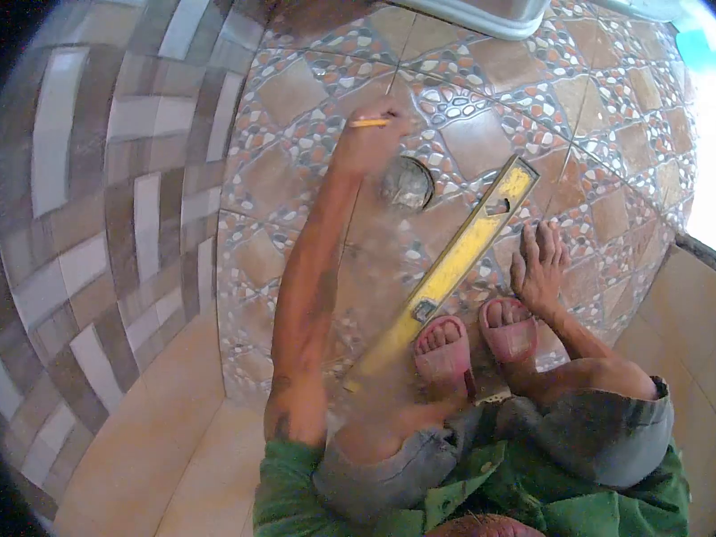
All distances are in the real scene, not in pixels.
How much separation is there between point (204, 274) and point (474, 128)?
53.5cm

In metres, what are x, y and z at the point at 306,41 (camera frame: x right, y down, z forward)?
(-0.091, -0.355, 0.318)

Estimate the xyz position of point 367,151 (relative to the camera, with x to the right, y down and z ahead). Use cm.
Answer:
(0.9, -13.4, 29.6)

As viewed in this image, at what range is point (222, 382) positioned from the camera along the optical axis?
680 mm

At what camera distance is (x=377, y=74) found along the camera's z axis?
331mm

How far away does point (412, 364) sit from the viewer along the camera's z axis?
1.757ft

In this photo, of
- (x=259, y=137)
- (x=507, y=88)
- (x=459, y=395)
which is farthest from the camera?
(x=459, y=395)

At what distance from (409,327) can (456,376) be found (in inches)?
6.29

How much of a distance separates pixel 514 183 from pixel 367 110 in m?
0.240

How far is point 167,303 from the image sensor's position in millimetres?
374

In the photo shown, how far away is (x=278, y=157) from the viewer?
411mm

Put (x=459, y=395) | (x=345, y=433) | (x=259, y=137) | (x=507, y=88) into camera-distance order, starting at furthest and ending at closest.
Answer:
(x=345, y=433) → (x=459, y=395) → (x=259, y=137) → (x=507, y=88)

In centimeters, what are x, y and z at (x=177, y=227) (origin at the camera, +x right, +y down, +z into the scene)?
(-27.9, -6.3, 35.5)

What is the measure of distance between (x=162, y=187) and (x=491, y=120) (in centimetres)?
47.4

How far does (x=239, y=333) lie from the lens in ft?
1.935

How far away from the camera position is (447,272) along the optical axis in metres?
0.438

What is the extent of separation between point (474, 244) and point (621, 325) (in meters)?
0.511

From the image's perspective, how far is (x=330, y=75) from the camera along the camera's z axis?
1.117ft

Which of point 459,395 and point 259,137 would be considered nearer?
point 259,137

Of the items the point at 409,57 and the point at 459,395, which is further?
the point at 459,395

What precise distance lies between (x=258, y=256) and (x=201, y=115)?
0.911 feet

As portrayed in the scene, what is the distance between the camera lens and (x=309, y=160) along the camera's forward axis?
0.406m
